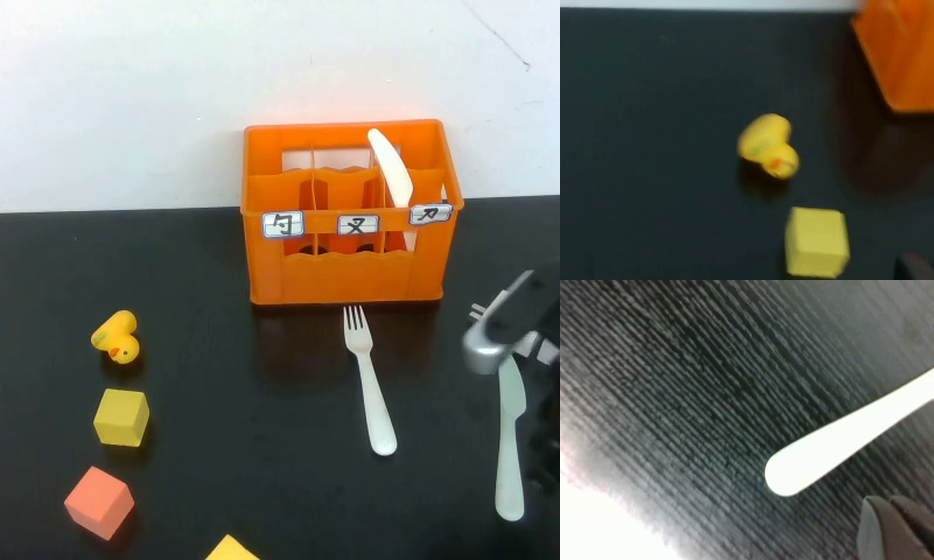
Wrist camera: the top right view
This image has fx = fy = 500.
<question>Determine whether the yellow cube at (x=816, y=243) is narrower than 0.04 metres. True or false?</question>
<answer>false</answer>
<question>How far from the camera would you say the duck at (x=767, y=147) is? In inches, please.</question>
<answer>Approximately 16.4 inches.</answer>
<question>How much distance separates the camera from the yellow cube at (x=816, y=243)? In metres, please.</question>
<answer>The camera is 0.362 metres from the yellow cube at (x=816, y=243).</answer>
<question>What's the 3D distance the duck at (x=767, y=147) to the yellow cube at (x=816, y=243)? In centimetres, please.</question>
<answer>Estimated: 9.6 centimetres.</answer>
